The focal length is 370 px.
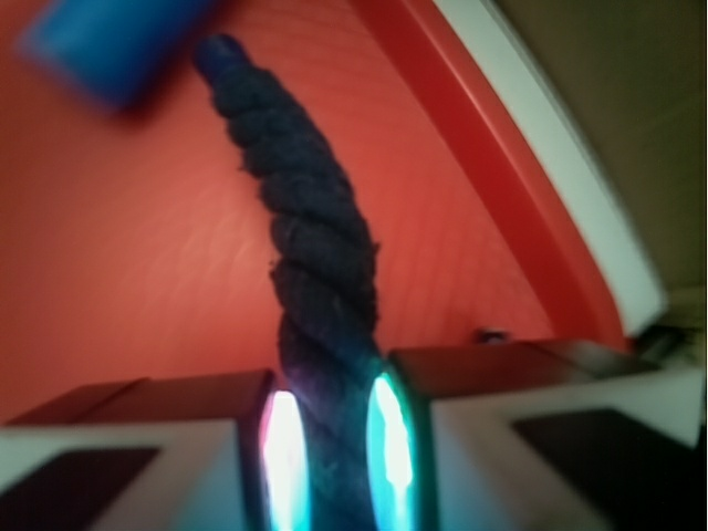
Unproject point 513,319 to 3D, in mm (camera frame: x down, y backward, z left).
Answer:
(19, -140, -69)

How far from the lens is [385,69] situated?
5.51 inches

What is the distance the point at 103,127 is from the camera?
12.3 centimetres

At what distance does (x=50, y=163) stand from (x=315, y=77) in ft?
0.327

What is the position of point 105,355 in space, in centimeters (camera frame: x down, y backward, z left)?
(2.9, -11.9, 7.8)

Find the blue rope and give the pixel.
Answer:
(310, 266)

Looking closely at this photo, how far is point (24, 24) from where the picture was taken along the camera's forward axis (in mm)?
119

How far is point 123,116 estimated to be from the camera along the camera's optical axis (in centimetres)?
12.4

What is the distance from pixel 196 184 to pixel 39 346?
7.7 centimetres

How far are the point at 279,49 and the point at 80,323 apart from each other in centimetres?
12.1

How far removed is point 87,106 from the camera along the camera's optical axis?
0.122 m

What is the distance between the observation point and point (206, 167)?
128mm

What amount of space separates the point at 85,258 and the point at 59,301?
0.67 inches

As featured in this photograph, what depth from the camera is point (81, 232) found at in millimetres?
120

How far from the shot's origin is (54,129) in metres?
0.120

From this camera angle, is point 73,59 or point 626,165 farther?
point 626,165
